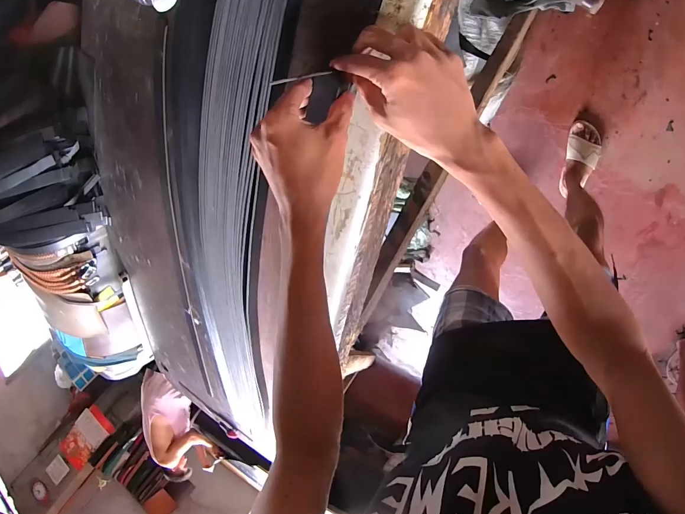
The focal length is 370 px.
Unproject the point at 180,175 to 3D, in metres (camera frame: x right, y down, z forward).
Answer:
(-0.258, -0.126, 0.523)

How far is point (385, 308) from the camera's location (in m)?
1.579

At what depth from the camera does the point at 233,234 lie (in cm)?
50.8

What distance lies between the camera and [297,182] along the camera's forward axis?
10.82 inches

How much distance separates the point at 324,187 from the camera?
0.282m

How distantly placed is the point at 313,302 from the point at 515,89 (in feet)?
3.120

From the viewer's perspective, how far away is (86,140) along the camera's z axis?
67.8 cm

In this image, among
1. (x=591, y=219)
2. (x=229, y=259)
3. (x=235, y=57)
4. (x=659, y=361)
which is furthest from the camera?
(x=659, y=361)

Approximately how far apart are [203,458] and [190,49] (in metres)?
2.651

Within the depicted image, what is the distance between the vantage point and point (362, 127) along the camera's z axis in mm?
345

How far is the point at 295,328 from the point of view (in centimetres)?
31.4

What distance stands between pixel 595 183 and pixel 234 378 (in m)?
1.179

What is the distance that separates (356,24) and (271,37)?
0.281ft

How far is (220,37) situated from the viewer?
33.4 cm

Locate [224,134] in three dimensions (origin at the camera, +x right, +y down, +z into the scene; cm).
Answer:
(-14.7, -14.6, 40.9)

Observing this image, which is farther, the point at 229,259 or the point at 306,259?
the point at 229,259

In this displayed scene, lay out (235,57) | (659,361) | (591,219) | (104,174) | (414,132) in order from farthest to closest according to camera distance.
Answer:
(659,361), (104,174), (591,219), (235,57), (414,132)

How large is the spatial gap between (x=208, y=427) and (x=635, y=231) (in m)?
2.566

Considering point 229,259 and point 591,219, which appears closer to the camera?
point 229,259

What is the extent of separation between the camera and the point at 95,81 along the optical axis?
1.878 feet

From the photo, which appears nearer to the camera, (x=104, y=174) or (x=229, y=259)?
(x=229, y=259)

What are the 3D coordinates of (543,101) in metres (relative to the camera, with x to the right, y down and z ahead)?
(0.572, -0.464, 0.877)

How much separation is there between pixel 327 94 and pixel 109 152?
2.069ft
